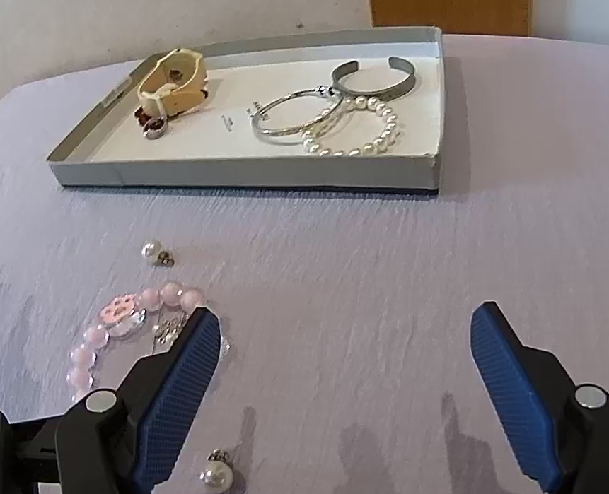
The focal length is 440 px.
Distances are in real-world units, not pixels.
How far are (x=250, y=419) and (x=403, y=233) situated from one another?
0.391ft

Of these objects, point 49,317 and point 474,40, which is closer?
point 49,317

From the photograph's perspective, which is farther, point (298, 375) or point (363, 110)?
point (363, 110)

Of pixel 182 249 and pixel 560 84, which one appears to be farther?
pixel 560 84

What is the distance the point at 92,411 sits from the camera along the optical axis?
7.5cm

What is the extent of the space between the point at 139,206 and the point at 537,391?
0.269 metres

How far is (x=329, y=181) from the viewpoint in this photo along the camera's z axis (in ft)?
0.797

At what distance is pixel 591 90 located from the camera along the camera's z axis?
0.273 metres

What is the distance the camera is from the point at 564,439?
6.4cm

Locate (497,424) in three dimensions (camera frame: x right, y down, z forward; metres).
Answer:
(0.072, 0.071, 0.147)

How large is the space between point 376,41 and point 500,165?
183 millimetres

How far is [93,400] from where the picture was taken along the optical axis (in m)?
0.077

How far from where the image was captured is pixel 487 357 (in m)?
0.101

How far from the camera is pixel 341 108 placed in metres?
0.304

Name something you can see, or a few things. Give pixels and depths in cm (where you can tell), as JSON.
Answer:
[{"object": "shallow grey cardboard tray", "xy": [242, 173], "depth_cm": 25.5}, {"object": "pink beaded bracelet", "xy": [100, 341]}]

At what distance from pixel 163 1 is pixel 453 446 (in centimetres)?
53.0

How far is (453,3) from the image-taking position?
35.4 cm

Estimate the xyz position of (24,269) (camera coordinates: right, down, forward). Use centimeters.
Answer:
(-20.2, 2.1, 26.7)
